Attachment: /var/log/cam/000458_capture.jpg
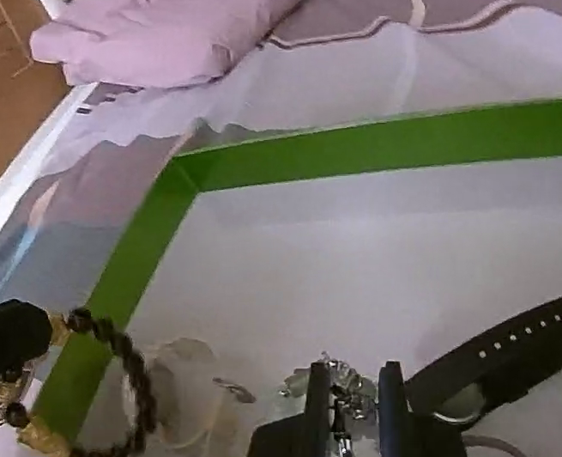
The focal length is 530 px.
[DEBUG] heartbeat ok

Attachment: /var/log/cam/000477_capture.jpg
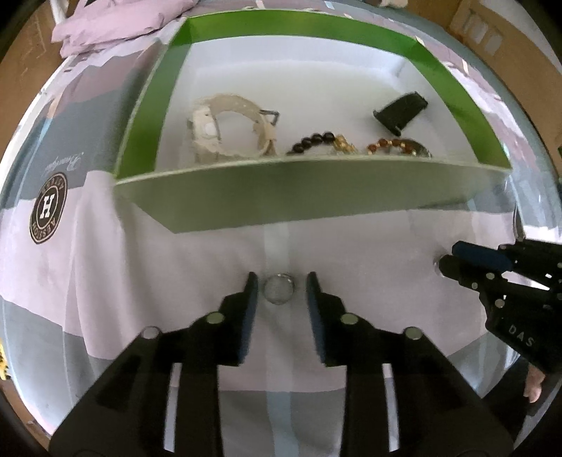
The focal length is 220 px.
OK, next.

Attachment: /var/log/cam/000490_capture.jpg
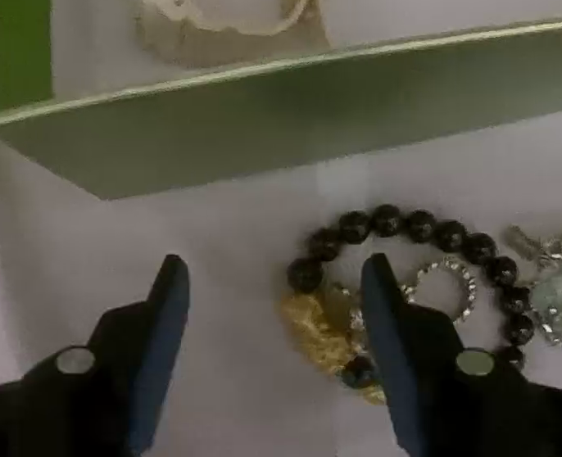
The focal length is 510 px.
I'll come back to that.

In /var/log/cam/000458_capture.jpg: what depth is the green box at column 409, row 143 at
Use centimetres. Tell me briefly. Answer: Looks like 26.4cm.
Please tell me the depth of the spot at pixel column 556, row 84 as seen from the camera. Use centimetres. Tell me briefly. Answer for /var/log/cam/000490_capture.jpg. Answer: I'd estimate 11.7cm.
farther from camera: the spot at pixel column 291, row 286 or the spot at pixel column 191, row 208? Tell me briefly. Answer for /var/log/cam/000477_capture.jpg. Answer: the spot at pixel column 291, row 286
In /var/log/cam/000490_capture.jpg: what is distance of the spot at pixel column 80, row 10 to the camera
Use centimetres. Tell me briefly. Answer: It's roughly 15.0cm from the lens.
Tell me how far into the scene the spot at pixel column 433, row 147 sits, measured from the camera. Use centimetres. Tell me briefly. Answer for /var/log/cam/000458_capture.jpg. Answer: The depth is 26.0cm.
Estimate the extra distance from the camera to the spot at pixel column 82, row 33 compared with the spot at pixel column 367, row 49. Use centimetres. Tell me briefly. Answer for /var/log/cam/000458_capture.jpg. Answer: The spot at pixel column 82, row 33 sits 12.3cm further back.
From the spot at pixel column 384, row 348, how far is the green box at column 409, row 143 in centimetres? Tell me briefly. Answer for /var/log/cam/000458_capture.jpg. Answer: That's roughly 10.5cm.
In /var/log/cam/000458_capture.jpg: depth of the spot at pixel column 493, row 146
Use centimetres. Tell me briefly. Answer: About 24.6cm.
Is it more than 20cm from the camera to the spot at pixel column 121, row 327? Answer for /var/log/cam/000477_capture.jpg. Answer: No
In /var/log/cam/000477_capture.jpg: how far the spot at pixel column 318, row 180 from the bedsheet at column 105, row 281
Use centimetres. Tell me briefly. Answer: Best guess: 14.3cm.
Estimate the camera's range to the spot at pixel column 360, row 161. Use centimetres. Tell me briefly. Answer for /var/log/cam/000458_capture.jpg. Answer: About 28.5cm from the camera.
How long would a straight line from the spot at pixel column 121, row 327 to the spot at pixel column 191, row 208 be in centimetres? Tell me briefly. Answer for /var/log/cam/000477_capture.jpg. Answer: Estimated: 9.6cm.
